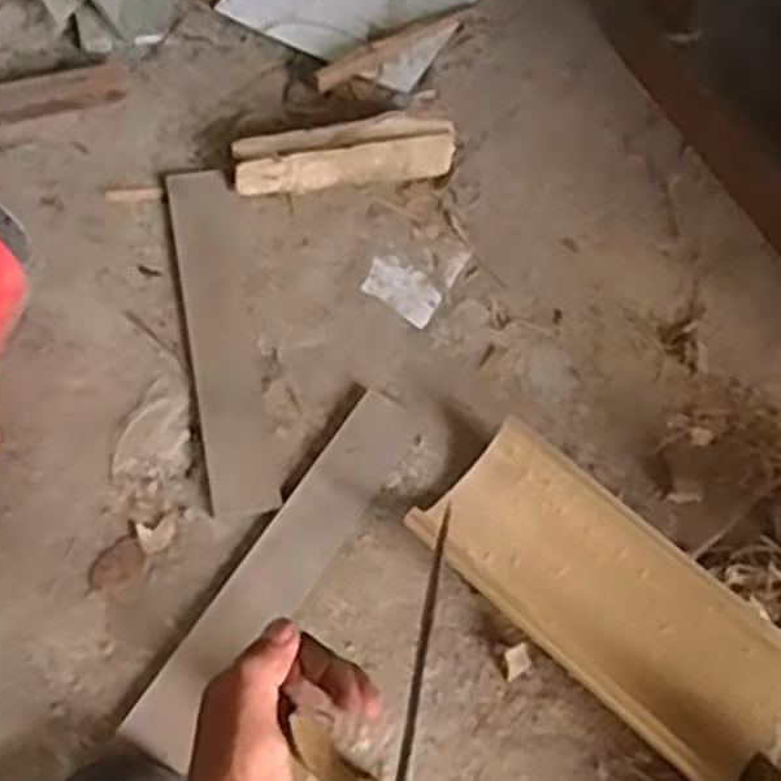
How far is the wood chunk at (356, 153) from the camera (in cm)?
91.5
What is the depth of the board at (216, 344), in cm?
85.3
